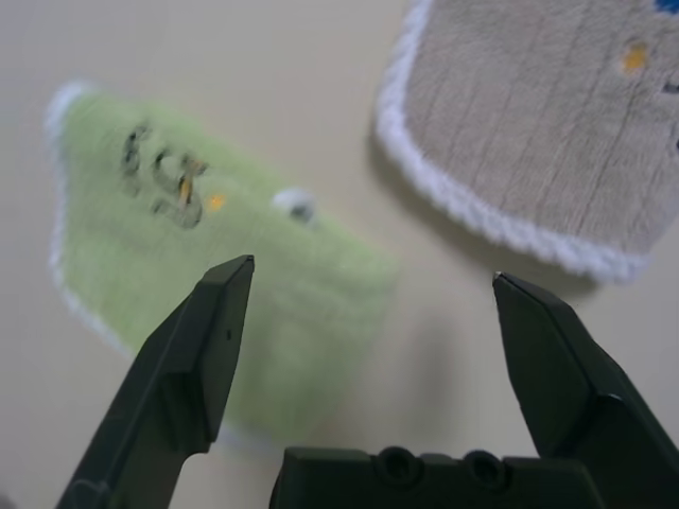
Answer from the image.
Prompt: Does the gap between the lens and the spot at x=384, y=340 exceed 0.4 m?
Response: No

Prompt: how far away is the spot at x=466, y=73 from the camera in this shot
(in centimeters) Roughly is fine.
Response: It's 16 cm away.

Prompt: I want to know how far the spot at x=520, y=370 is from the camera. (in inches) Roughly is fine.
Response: 4 in from the camera.

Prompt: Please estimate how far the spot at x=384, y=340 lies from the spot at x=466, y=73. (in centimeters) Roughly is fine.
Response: Close to 12 cm.

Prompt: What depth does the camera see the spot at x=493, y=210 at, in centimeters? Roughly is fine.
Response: I'd say 16 cm.

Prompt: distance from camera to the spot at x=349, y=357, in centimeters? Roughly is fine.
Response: It's roughly 21 cm from the lens.

